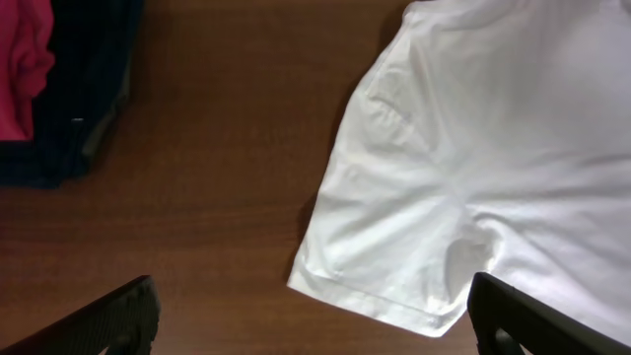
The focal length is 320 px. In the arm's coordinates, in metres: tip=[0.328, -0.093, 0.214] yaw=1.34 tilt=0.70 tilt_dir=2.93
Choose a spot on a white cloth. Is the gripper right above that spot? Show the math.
White cloth: at (476, 183)
Going straight down, the gripper lands at: (318, 269)
Error right in the image ≈ 0.163 m
Error up in the image ≈ 0.086 m
Image right, in the arm's axes = (cos(yaw), sin(yaw)) = (cos(1.34), sin(1.34)) = (0.229, 0.973)
Image up, in the arm's axes = (-sin(yaw), cos(yaw)) = (-0.973, 0.229)
Move = error right × image right + error up × image up = 0.163 × (0.229, 0.973) + 0.086 × (-0.973, 0.229) = (-0.046, 0.178) m
New position = tip + move = (0.328, -0.093) + (-0.046, 0.178) = (0.282, 0.085) m
Distance to move = √((-0.046)² + 0.178²) = 0.184 m
Lined up (within 0.02 m)? 0.184 ≥ 0.02, so no
